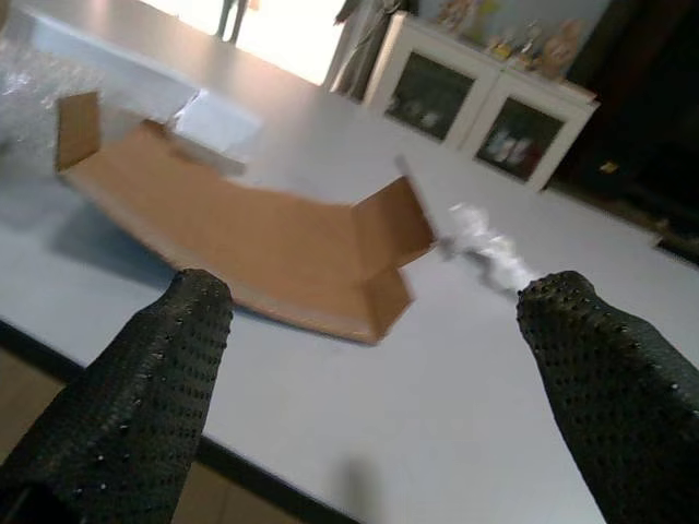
Is it the case that the point at (273, 245) is closer to the camera than the point at (157, 281)? Yes or no?

No

How far is the point at (160, 219) from me, looking through this camera?

Roughly 19.7 centimeters

As seen in the photo, which lies farther from the camera: the point at (407, 250) or the point at (72, 306)?

The point at (407, 250)

